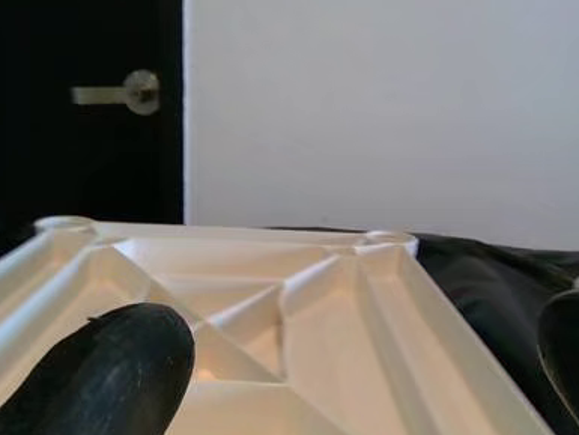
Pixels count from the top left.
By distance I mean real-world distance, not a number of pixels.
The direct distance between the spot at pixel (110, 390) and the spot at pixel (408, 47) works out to 0.771 meters.
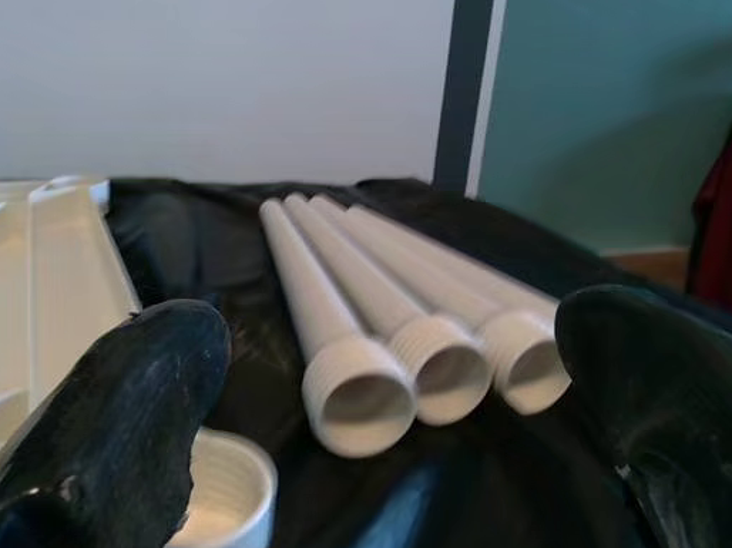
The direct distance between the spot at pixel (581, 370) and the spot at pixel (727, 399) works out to 0.028 meters.
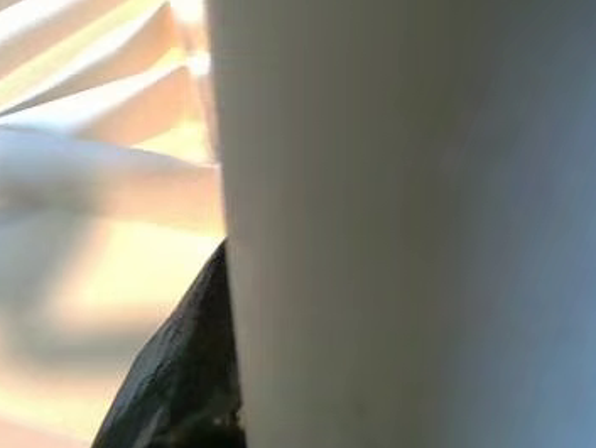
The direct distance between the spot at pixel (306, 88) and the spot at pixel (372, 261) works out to 0.016 meters.
